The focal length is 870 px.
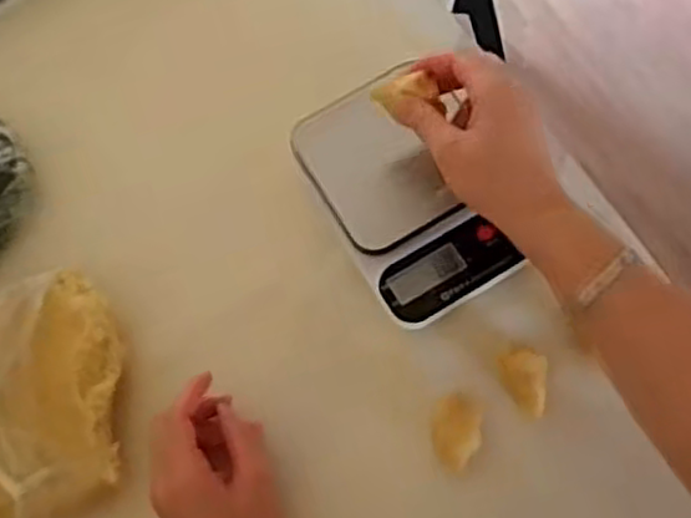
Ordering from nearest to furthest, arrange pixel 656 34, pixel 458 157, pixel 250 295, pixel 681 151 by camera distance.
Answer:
pixel 458 157 < pixel 250 295 < pixel 681 151 < pixel 656 34

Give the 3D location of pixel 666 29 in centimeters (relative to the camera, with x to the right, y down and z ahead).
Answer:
(56.7, -40.6, 150.1)

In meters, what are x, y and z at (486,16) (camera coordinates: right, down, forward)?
(0.189, -0.324, 1.157)

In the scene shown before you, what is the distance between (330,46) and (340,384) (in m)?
0.301

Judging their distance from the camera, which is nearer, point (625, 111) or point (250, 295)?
point (250, 295)

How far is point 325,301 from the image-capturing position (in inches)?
25.37

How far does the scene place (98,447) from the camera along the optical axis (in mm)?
572

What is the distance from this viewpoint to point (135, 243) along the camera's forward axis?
2.227 ft

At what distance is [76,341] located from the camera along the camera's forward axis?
582 millimetres

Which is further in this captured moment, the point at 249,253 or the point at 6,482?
the point at 249,253

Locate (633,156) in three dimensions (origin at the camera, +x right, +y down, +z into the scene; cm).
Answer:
(45.9, -16.4, 135.7)

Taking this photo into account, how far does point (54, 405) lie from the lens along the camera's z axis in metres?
0.585

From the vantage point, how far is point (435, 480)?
1.906 ft

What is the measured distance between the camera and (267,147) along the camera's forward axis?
721mm

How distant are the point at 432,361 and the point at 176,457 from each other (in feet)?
0.607

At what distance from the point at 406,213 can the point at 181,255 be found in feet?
0.577

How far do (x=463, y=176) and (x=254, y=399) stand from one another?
0.713 ft

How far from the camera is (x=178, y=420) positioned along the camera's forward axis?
1.761 feet

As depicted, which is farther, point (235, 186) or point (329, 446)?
point (235, 186)

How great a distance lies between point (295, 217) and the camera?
0.687m

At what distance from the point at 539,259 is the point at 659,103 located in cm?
104.7

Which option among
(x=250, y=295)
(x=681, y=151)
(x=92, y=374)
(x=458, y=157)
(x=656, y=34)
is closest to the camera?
(x=458, y=157)

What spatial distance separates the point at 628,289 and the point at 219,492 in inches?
10.65
